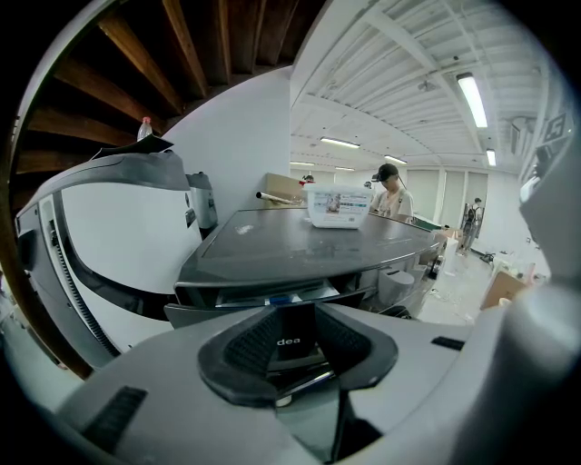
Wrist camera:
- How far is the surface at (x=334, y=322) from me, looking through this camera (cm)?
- ~7.5 cm
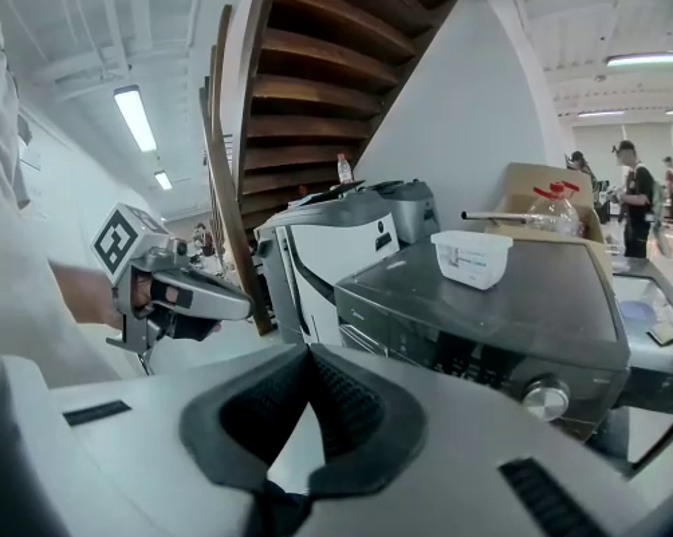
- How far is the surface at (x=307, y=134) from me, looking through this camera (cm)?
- ~130.8 cm
